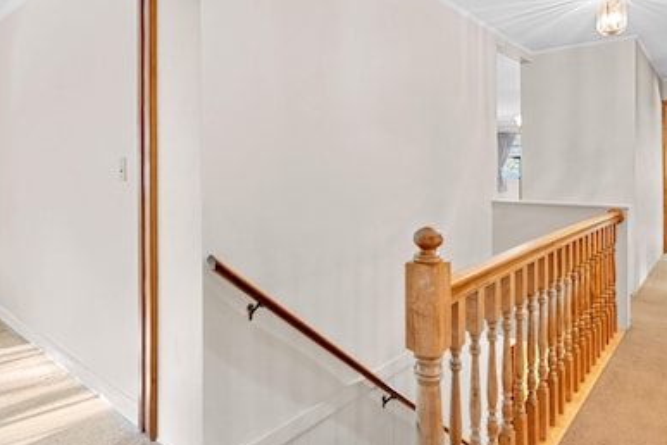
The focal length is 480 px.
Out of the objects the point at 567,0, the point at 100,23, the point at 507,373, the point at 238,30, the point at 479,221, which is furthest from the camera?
the point at 479,221

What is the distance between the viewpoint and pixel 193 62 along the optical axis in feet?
6.33

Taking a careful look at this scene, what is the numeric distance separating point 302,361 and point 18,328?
255 cm

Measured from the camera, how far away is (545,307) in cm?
211

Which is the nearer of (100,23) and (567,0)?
(100,23)

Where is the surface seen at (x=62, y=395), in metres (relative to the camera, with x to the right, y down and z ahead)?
(-1.44, 0.92, 2.79)

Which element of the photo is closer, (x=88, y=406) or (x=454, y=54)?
(x=88, y=406)

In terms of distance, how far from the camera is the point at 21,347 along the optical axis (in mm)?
3520

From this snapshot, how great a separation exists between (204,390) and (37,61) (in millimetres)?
2680

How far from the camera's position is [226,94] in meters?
1.99

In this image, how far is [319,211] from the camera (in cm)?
248

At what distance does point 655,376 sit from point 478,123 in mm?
2209

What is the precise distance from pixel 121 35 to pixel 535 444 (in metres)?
2.65

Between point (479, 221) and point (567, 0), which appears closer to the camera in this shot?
point (567, 0)

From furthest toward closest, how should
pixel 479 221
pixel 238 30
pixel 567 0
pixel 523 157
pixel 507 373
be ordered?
pixel 523 157 → pixel 479 221 → pixel 567 0 → pixel 238 30 → pixel 507 373

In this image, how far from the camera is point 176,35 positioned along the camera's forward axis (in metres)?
2.00

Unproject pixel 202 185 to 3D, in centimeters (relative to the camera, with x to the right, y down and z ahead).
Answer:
(-51, -15, 195)

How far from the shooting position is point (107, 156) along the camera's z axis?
2.61 metres

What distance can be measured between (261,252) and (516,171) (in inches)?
447

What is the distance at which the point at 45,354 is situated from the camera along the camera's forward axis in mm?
3366

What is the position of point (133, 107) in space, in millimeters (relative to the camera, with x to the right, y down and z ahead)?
(-959, -564, 2383)

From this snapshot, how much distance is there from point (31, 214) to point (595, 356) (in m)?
3.79

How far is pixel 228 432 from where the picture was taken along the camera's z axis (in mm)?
2105
